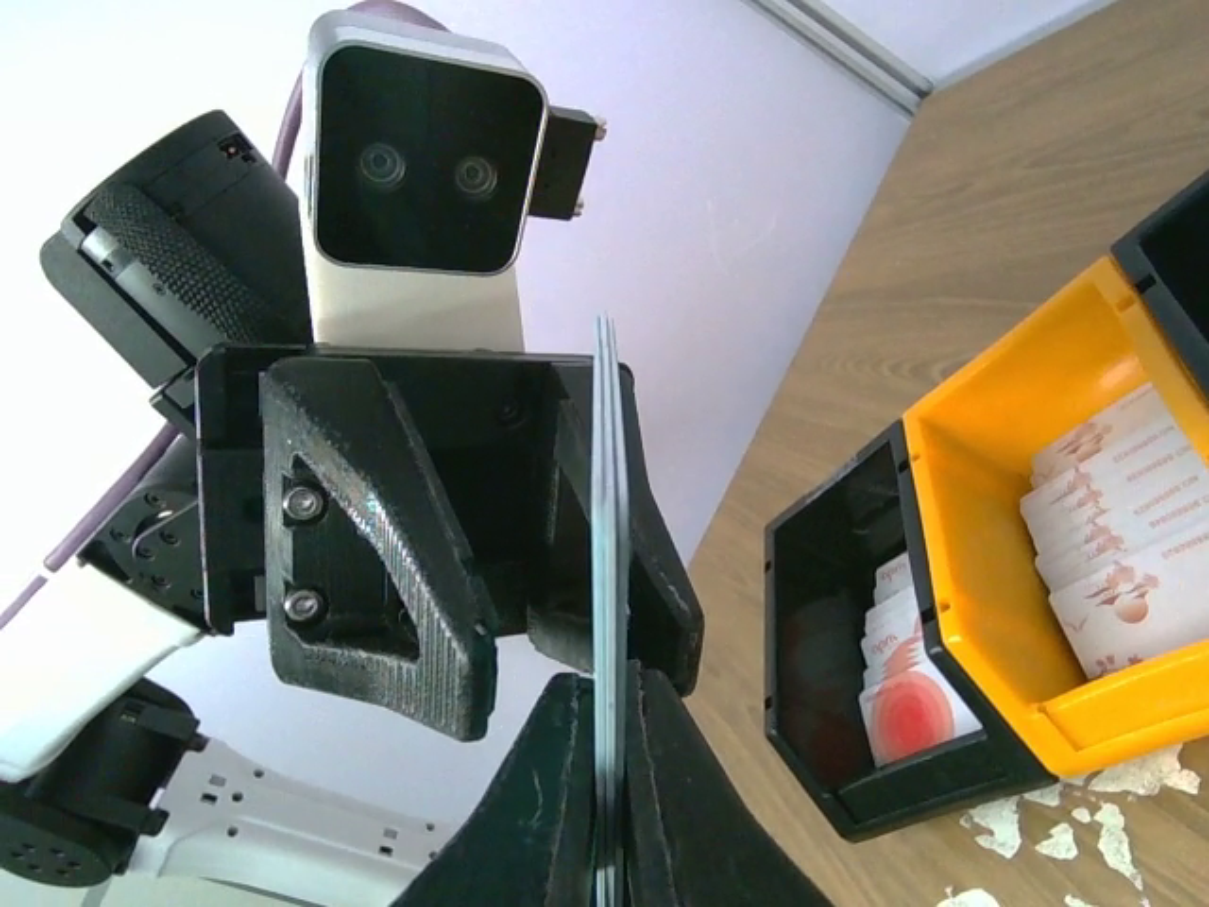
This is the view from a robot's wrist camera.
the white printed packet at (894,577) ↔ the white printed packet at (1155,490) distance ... 16 centimetres.
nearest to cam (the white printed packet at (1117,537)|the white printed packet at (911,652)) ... The white printed packet at (1117,537).
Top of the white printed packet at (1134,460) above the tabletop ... 2 centimetres.
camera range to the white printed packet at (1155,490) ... 31 centimetres.
